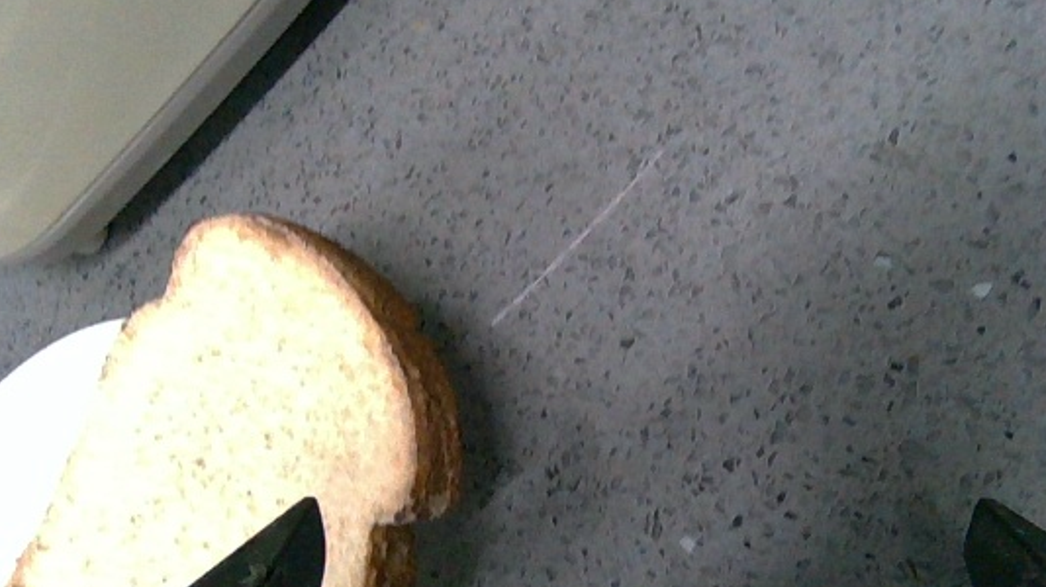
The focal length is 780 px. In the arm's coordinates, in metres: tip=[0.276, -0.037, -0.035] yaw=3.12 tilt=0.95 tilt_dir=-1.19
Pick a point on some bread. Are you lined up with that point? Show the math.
Bread: at (279, 382)
Where the gripper would land if it went straight down: (738, 545)
Error right in the image ≈ -0.079 m
Error up in the image ≈ 0.029 m
Image right, in the arm's axes = (cos(yaw), sin(yaw)) = (cos(3.12), sin(3.12)) = (-1.000, 0.022)
Image up, in the arm's axes = (-sin(yaw), cos(yaw)) = (-0.022, -1.000)
Move = error right × image right + error up × image up = -0.079 × (-1.000, 0.022) + 0.029 × (-0.022, -1.000) = (0.078, -0.031) m
Goal = tip + move = (0.276, -0.037) + (0.078, -0.031) = (0.354, -0.068) m
Distance to move = √(0.078² + (-0.031)²) = 0.084 m
Lined up (within 0.02 m)? 0.084 ≥ 0.02, so no
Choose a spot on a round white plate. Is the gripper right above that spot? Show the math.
Round white plate: at (0, 466)
Where the gripper would land if it went straight down: (738, 545)
Error right in the image ≈ -0.211 m
Error up in the image ≈ 0.023 m
Image right, in the arm's axes = (cos(yaw), sin(yaw)) = (cos(3.12), sin(3.12)) = (-1.000, 0.022)
Image up, in the arm's axes = (-sin(yaw), cos(yaw)) = (-0.022, -1.000)
Move = error right × image right + error up × image up = -0.211 × (-1.000, 0.022) + 0.023 × (-0.022, -1.000) = (0.210, -0.028) m
Goal = tip + move = (0.276, -0.037) + (0.210, -0.028) = (0.486, -0.065) m
Distance to move = √(0.210² + (-0.028)²) = 0.212 m
Lined up (within 0.02 m)? 0.212 ≥ 0.02, so no
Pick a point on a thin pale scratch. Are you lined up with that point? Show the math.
Thin pale scratch: at (653, 159)
Where the gripper would land if it went straight down: (738, 545)
Error right in the image ≈ -0.013 m
Error up in the image ≈ 0.082 m
Image right, in the arm's axes = (cos(yaw), sin(yaw)) = (cos(3.12), sin(3.12)) = (-1.000, 0.022)
Image up, in the arm's axes = (-sin(yaw), cos(yaw)) = (-0.022, -1.000)
Move = error right × image right + error up × image up = -0.013 × (-1.000, 0.022) + 0.082 × (-0.022, -1.000) = (0.011, -0.082) m
Goal = tip + move = (0.276, -0.037) + (0.011, -0.082) = (0.287, -0.119) m
Distance to move = √(0.011² + (-0.082)²) = 0.083 m
Lined up (within 0.02 m)? 0.083 ≥ 0.02, so no
